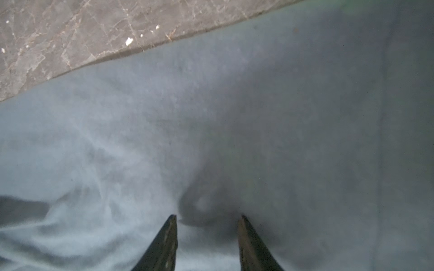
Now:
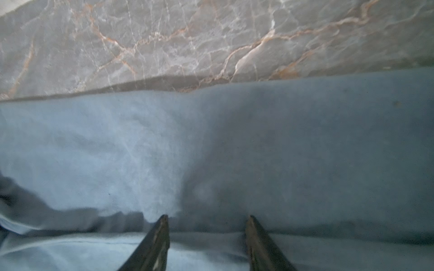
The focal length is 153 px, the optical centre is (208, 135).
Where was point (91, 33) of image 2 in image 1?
out of view
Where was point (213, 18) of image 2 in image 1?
out of view
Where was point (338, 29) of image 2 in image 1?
out of view
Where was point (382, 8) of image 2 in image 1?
out of view
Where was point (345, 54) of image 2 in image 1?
out of view
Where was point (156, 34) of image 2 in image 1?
out of view
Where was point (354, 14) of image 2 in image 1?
out of view
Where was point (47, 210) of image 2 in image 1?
out of view
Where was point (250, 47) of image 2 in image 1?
out of view
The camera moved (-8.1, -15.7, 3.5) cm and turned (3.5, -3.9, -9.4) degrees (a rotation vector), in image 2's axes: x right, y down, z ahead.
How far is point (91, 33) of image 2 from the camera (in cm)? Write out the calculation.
Same point in image 1: out of view, so can't triangulate
Estimated depth ≈ 15.0 cm
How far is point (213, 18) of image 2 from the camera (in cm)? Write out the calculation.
Same point in image 1: out of view, so can't triangulate
Estimated depth ≈ 11.1 cm
